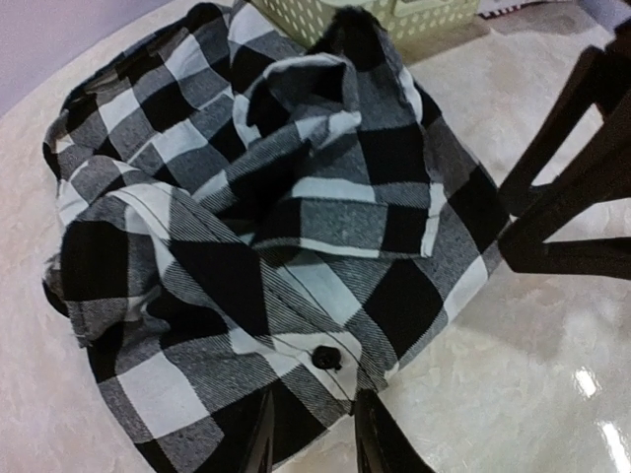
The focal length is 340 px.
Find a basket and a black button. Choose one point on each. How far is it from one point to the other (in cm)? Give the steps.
Basket: pixel (410, 20), depth ≈ 24.7 cm
Black button: pixel (327, 357), depth ≈ 13.4 cm
Gap across the image ≈ 25.2 cm
Depth gap = 24.7 - 13.4 = 11.3 cm
Straight-line distance = √(gap across the image² + depth gap²) = √(25.2² + 11.3²) = 27.6 cm
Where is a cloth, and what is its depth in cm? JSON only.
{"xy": [257, 187], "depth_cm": 15.4}
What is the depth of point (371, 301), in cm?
14.7
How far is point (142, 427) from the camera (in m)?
0.14
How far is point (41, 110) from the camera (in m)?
0.29
